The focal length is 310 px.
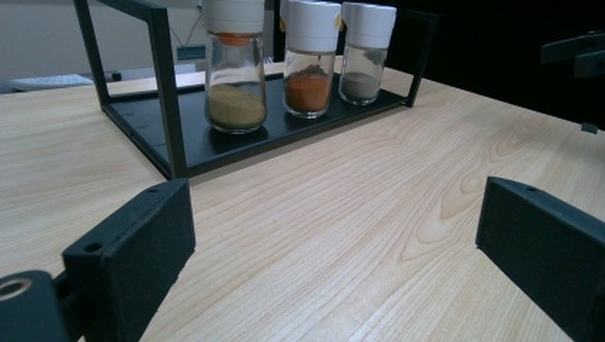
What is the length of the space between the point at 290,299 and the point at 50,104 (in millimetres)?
403

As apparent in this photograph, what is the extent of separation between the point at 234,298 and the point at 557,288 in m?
0.165

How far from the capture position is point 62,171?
279 millimetres

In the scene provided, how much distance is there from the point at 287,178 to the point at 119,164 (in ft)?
0.534

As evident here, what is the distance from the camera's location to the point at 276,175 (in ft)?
1.014

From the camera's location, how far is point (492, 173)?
35.9cm

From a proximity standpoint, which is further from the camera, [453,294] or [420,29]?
[420,29]

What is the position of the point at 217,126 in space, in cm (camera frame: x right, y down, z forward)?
(-9.3, -5.0, 34.4)

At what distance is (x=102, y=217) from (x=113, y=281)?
213 mm

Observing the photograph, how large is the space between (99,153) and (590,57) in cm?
63.4

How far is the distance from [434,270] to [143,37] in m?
1.607

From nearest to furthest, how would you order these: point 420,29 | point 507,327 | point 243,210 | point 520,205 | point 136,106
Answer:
point 520,205 → point 507,327 → point 243,210 → point 136,106 → point 420,29

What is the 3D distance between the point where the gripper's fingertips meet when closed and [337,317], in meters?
0.113

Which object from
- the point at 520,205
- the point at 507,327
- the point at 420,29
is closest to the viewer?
the point at 520,205

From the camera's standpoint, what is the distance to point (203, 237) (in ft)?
0.756

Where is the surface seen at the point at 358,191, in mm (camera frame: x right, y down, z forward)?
(56, 20, 300)

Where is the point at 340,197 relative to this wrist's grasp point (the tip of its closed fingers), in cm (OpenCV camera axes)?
(2.6, 1.8, 17.7)

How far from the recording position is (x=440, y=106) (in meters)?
0.542

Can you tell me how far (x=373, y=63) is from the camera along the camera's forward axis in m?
0.434

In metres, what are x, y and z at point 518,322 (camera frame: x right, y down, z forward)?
(0.140, 0.098, 0.197)

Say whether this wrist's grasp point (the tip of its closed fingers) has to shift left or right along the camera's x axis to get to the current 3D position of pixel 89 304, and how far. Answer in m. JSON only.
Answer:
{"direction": "left", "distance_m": 0.052}

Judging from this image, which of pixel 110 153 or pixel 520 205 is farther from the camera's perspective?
pixel 110 153

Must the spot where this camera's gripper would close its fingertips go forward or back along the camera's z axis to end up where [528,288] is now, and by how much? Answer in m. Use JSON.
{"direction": "back", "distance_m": 0.034}

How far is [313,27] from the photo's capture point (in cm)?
35.2

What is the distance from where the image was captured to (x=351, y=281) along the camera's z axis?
0.211m

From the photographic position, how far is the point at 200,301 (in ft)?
0.614

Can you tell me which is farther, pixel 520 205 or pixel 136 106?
pixel 136 106
